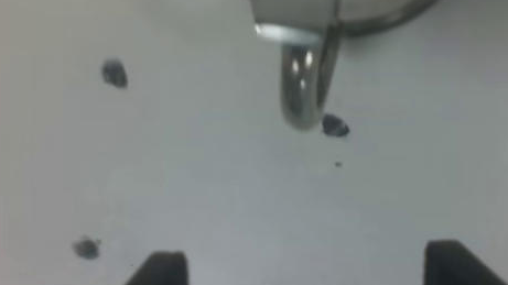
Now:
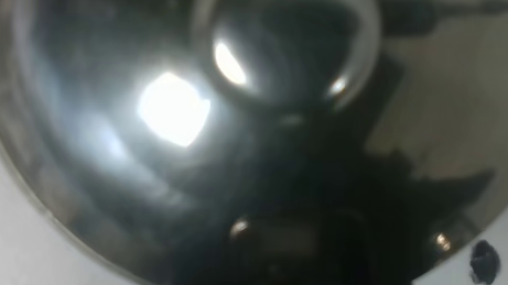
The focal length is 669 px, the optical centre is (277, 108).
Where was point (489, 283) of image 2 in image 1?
on the gripper
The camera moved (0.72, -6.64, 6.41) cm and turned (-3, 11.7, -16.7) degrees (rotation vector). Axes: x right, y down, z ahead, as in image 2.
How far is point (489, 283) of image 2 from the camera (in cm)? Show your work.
Same point in image 1: it moves with the camera, so can't triangulate
Depth: about 10.0 cm
